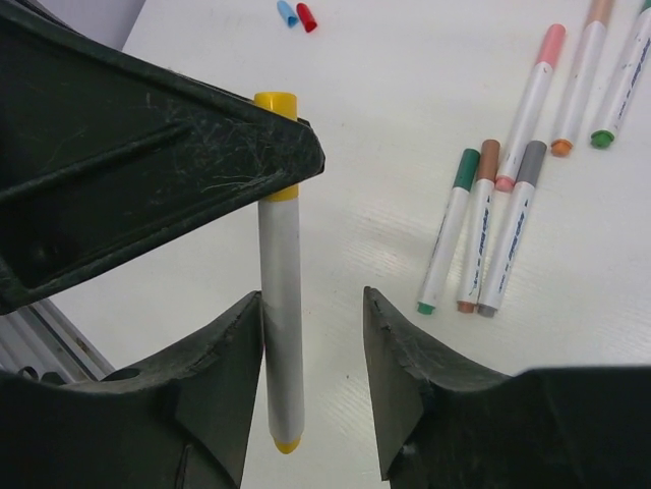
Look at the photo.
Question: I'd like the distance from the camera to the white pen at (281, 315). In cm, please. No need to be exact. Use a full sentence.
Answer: The white pen at (281, 315) sits 13 cm from the camera.

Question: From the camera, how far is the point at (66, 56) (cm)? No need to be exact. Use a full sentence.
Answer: In this image, the depth of the point at (66, 56) is roughly 9 cm.

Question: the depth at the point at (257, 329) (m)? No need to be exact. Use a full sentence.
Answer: From where the picture was taken, the point at (257, 329) is about 0.13 m away.

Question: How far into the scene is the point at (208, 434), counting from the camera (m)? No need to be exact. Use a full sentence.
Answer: The point at (208, 434) appears at a camera distance of 0.07 m.

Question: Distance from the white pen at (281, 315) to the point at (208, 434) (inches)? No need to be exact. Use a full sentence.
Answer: The point at (208, 434) and the white pen at (281, 315) are 2 in apart.

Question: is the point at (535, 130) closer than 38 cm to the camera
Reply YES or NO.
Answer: YES.

